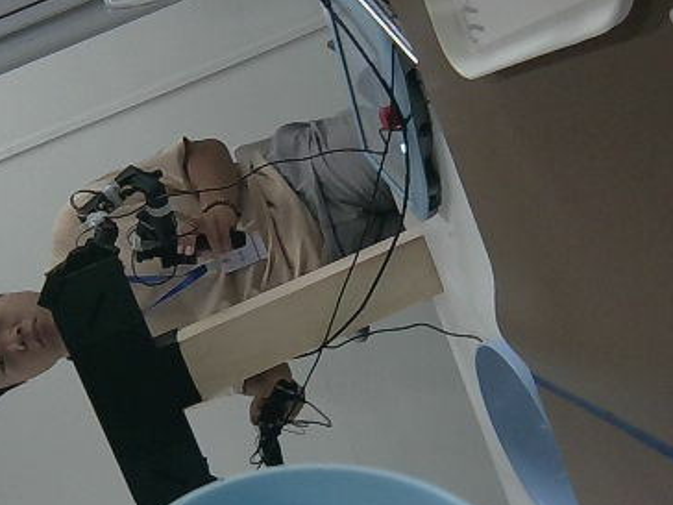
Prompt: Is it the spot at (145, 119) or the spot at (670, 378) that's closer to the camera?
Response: the spot at (670, 378)

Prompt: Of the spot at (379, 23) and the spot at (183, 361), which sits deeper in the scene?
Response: the spot at (183, 361)

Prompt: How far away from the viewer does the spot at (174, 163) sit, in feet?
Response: about 5.4 ft

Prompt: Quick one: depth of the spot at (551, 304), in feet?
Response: about 1.9 ft

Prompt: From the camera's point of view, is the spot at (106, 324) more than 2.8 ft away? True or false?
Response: true

